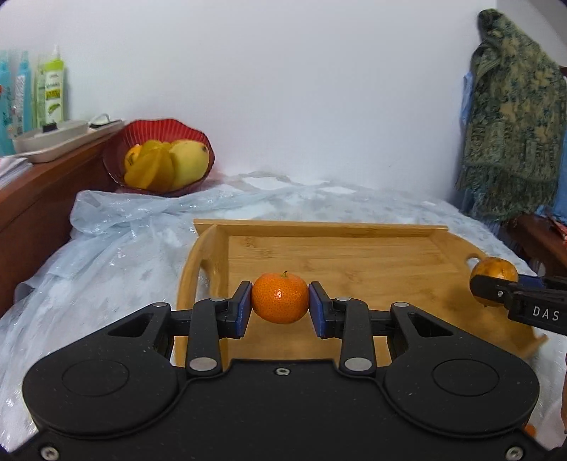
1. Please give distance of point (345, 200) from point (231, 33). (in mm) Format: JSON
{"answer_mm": 449}
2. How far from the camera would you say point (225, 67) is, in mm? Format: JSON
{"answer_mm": 515}
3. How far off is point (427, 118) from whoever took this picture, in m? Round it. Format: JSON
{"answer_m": 0.61}
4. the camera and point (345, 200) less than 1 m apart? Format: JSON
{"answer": true}
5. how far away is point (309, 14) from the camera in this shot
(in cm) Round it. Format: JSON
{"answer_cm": 47}
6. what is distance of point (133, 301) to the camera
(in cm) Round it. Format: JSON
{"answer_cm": 22}
